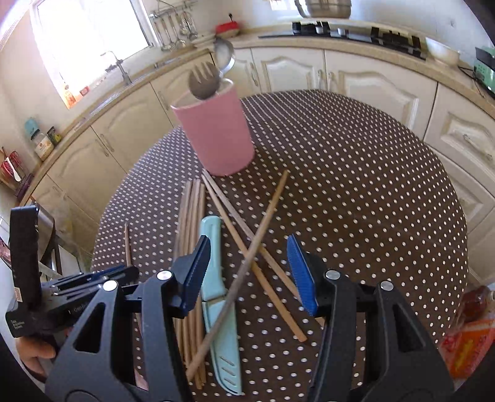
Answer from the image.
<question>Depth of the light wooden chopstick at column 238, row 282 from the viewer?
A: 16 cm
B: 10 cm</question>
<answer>A: 16 cm</answer>
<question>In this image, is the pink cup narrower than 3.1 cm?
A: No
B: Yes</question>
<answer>A: No</answer>
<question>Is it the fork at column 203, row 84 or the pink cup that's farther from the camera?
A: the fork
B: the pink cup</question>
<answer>B: the pink cup</answer>
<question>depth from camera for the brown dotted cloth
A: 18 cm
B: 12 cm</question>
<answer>A: 18 cm</answer>
